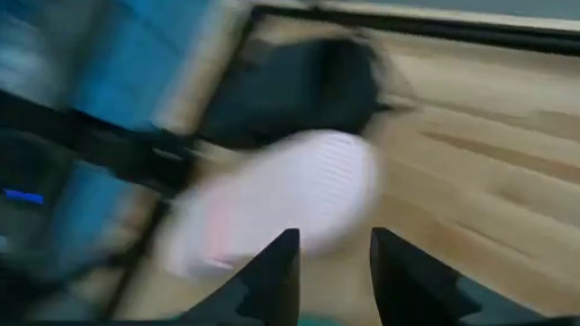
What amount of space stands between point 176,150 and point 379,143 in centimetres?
40.0

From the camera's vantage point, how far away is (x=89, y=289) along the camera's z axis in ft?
2.634

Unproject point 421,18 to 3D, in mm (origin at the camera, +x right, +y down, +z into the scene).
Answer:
(190, -208, 533)

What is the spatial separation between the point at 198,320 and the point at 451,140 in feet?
1.540

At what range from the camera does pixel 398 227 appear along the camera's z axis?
1.541 feet

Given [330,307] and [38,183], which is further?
[38,183]

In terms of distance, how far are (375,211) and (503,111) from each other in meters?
0.201

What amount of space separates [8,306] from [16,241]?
0.441 meters

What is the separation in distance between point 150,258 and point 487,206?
0.611 meters

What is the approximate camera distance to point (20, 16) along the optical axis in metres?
1.243

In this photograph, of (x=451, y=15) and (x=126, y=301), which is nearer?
(x=451, y=15)

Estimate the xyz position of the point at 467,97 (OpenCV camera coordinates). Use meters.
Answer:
(0.230, -0.085, 0.472)

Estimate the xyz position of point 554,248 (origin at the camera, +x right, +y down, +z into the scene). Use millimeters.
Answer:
(274, 88, 365)

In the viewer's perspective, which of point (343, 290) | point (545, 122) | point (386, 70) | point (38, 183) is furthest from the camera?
point (38, 183)

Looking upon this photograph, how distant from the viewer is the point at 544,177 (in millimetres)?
393

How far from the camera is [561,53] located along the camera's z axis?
1.372ft

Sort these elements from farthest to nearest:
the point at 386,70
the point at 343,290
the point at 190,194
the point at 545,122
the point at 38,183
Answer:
1. the point at 38,183
2. the point at 190,194
3. the point at 386,70
4. the point at 343,290
5. the point at 545,122

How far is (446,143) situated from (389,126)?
86mm

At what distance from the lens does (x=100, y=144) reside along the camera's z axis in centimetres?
61.3

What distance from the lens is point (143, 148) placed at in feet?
2.188

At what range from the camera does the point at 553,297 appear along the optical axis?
13.86 inches

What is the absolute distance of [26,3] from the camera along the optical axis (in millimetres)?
1251

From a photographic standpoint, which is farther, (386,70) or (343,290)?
(386,70)
